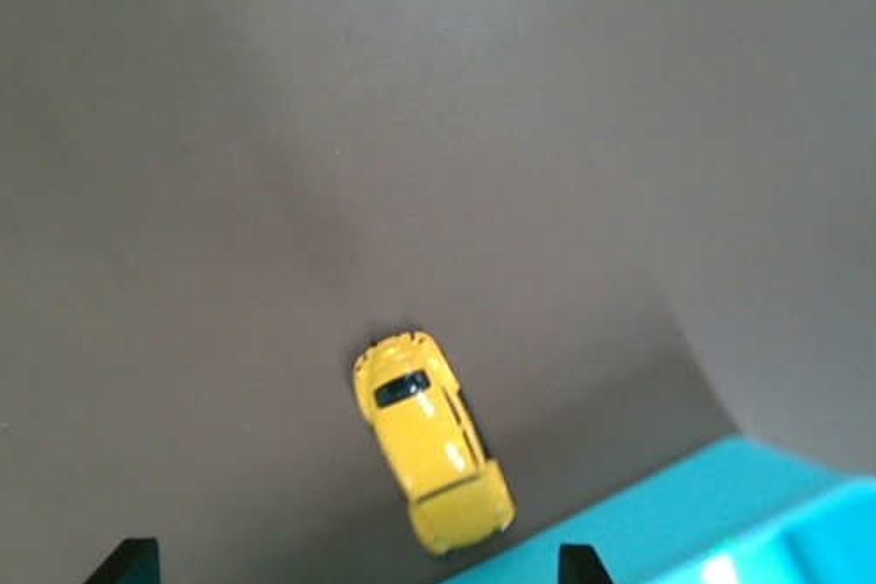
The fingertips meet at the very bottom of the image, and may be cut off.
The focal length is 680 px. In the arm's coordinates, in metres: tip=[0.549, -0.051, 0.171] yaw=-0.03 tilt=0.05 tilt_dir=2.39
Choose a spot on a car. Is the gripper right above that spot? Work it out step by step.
Car: at (430, 446)
Spot straight below the gripper: (395, 416)
Gap right in the picture ≈ 0.016 m
Gap up in the picture ≈ -0.014 m
Picture right, in the arm's axes = (cos(yaw), sin(yaw)) = (cos(-0.03), sin(-0.03)) = (1.000, -0.030)
Picture up, in the arm's axes = (-sin(yaw), cos(yaw)) = (0.030, 1.000)
Move = gap right * picture right + gap up * picture up = 0.016 * (1.000, -0.030) + (-0.014) * (0.030, 1.000) = (0.016, -0.014) m
Target = tip + move = (0.549, -0.051) + (0.016, -0.014) = (0.565, -0.065) m
Distance to move = sqrt(0.016^2 + (-0.014)^2) = 0.021 m
Lined up (within 0.02 m)? 0.021 >= 0.02, so no
